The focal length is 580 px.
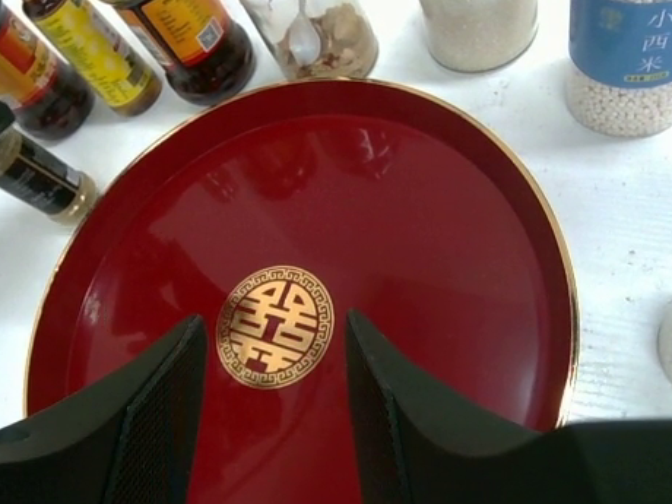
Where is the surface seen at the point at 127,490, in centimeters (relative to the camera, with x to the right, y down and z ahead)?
(-3.1, 3.6, 8.4)

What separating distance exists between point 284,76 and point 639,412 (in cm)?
29.0

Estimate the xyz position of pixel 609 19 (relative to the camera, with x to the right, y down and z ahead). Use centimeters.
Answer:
(11.1, -9.4, 23.9)

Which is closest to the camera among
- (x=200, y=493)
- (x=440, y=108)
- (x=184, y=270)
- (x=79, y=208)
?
(x=200, y=493)

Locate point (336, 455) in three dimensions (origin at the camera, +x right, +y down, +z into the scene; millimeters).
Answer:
(0, 98, 277)

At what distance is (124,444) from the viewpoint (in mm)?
83

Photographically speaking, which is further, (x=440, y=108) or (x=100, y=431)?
(x=440, y=108)

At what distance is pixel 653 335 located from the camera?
0.26m

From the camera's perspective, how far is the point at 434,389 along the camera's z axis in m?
0.10

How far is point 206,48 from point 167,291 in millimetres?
158

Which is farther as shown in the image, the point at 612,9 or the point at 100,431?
the point at 612,9

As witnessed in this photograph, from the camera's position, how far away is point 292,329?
0.31 m

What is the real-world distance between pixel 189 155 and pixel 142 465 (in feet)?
1.03

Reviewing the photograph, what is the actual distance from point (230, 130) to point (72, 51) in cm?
12.0

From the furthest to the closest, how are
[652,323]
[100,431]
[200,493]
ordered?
[200,493] > [652,323] > [100,431]

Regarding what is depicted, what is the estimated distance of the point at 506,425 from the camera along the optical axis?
80 millimetres

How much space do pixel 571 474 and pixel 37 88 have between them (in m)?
0.46

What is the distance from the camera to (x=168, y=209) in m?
0.38

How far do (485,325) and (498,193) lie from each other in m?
0.07

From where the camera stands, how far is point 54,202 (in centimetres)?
38.1

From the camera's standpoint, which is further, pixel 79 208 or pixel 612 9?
pixel 79 208

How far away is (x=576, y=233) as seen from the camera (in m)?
0.29

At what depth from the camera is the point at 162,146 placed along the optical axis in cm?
37.2
